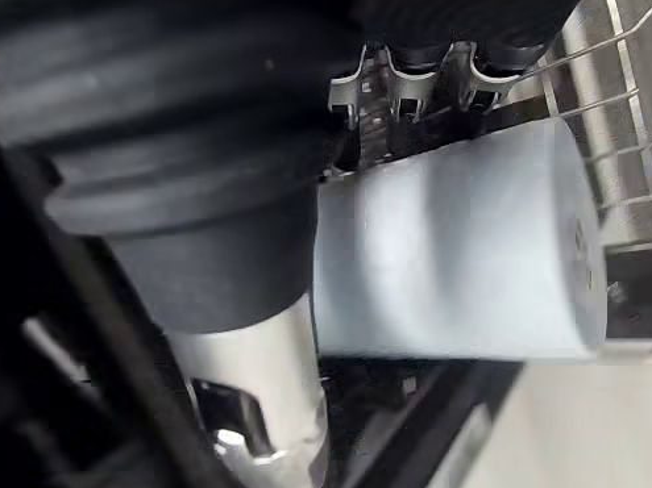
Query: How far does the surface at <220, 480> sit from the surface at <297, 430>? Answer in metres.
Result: 0.05m
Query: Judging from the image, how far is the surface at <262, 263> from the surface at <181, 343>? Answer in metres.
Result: 0.02m
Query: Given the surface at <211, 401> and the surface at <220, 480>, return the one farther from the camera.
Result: The surface at <220, 480>
